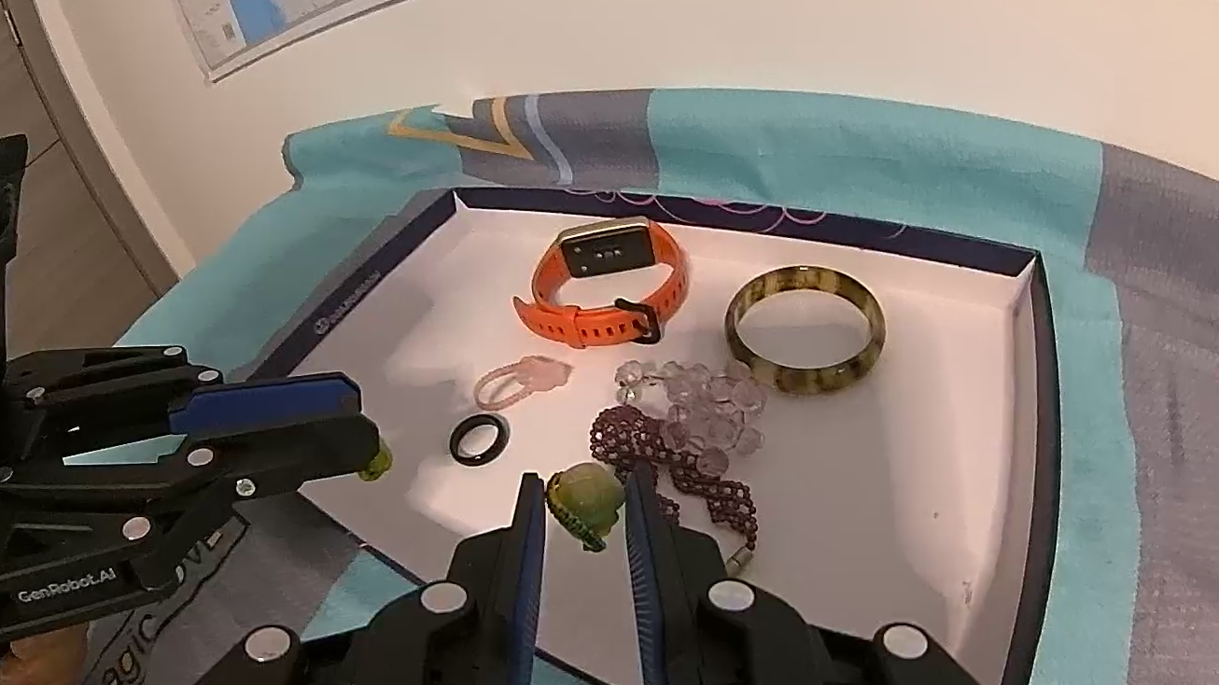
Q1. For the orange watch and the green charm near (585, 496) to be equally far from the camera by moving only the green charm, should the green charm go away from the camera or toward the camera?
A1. away from the camera

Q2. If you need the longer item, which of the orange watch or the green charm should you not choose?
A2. the green charm

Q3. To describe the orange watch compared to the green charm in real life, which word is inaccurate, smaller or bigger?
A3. smaller

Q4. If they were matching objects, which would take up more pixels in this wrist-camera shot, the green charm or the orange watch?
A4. the green charm

